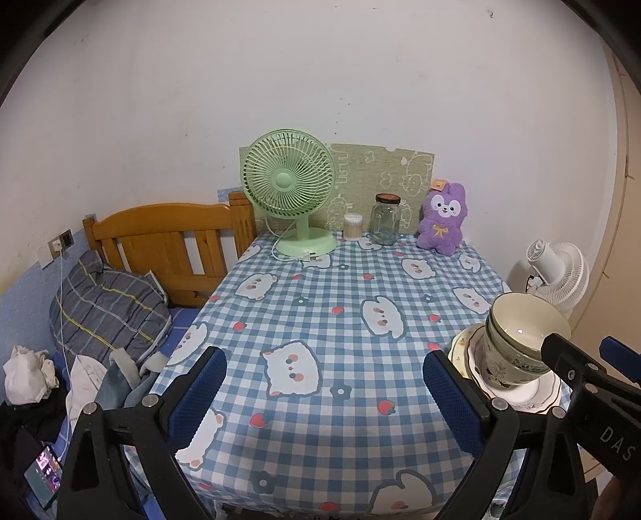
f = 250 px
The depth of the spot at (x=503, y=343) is 8.6 in.
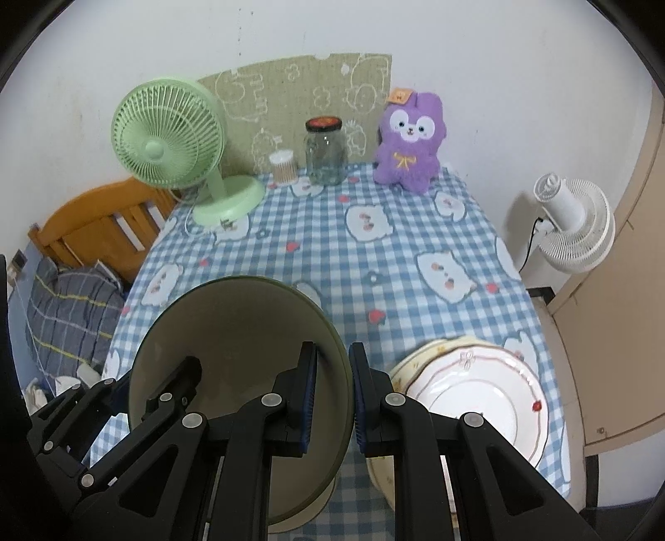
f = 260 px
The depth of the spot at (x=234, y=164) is 21.6 in.
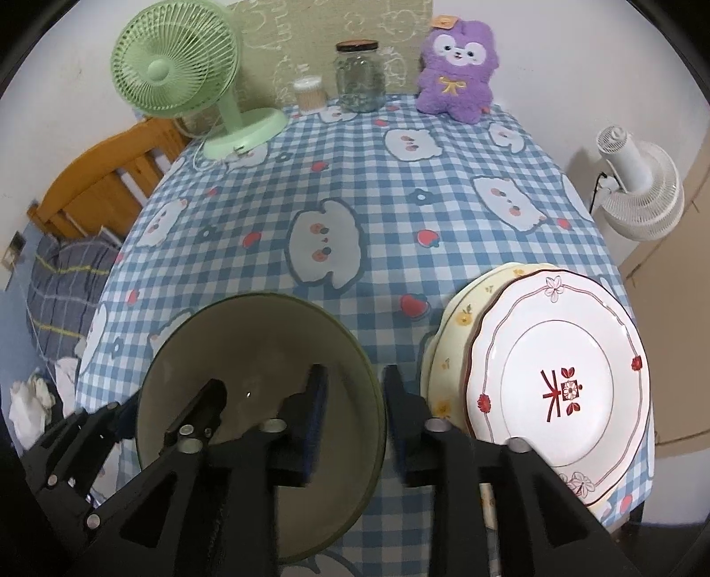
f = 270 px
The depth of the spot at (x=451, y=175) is 11.8 in.
